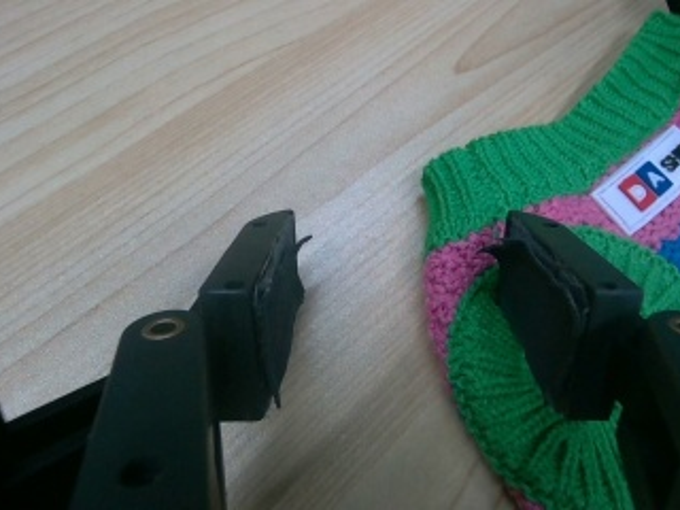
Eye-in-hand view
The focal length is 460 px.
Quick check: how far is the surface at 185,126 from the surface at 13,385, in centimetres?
7.5 cm

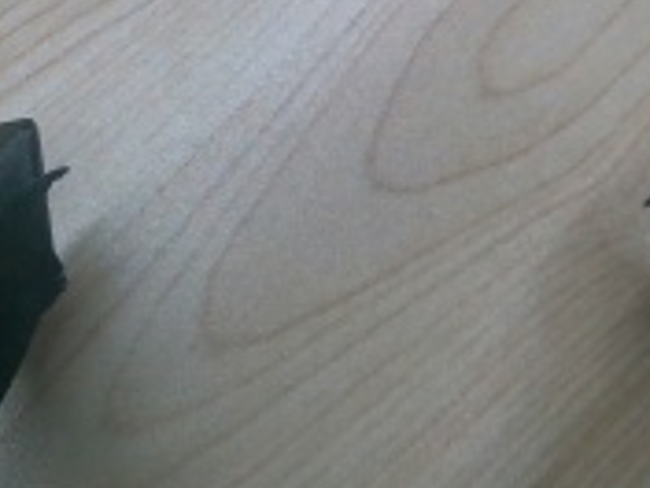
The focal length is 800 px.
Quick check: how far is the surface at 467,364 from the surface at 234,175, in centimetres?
4.2 cm

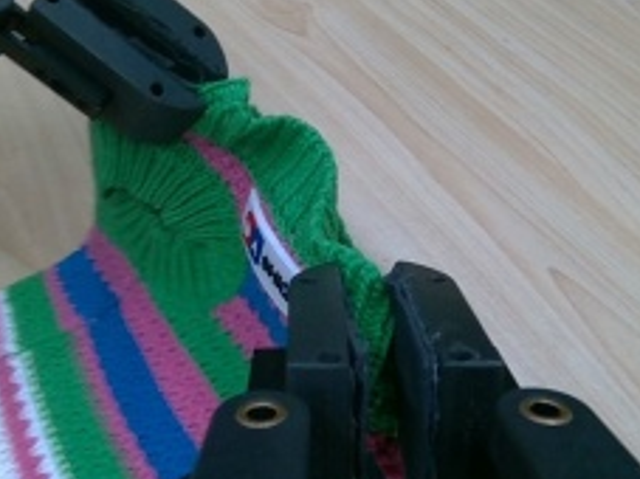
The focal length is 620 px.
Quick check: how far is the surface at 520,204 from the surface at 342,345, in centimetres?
18.6 cm

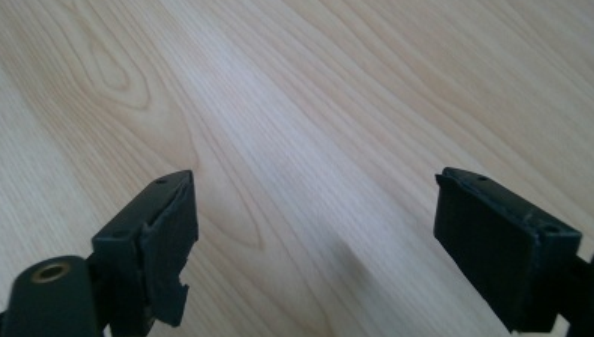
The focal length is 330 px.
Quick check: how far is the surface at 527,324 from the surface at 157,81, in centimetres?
15.4 cm

